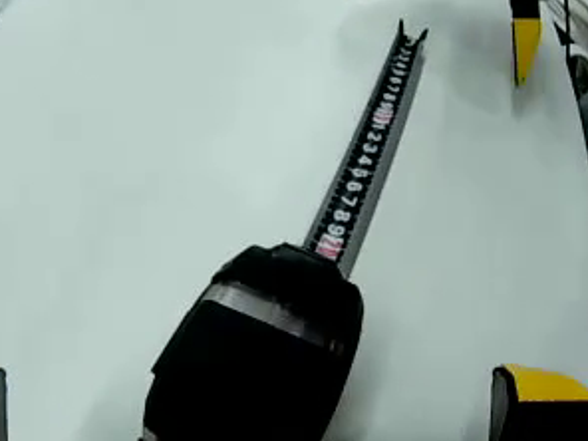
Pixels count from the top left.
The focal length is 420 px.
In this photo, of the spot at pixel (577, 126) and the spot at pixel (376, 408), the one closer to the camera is the spot at pixel (376, 408).
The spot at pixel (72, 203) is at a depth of 21 centimeters.
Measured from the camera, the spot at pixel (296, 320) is 10 centimeters away.
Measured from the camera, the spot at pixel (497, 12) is 39 centimeters away.
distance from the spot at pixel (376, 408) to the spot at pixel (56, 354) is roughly 14 centimeters
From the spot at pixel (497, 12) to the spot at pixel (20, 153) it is 48 centimeters.
